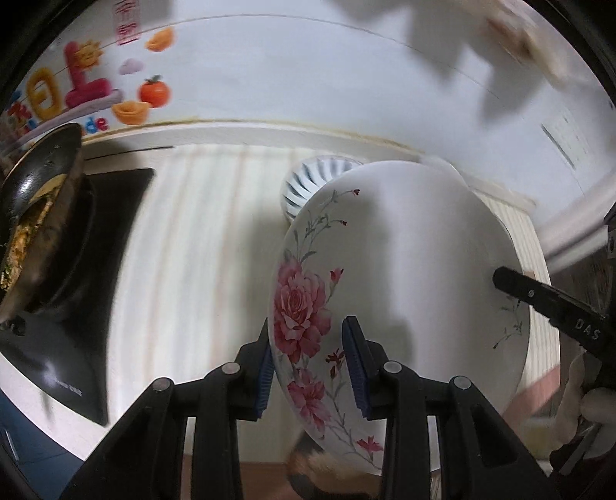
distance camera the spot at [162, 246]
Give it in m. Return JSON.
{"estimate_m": 0.298}
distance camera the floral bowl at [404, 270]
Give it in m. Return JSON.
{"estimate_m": 0.158}
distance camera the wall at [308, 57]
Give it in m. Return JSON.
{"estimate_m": 0.275}
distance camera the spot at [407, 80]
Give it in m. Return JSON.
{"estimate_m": 0.294}
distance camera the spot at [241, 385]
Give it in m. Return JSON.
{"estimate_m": 0.070}
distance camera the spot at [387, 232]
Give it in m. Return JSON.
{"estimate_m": 0.153}
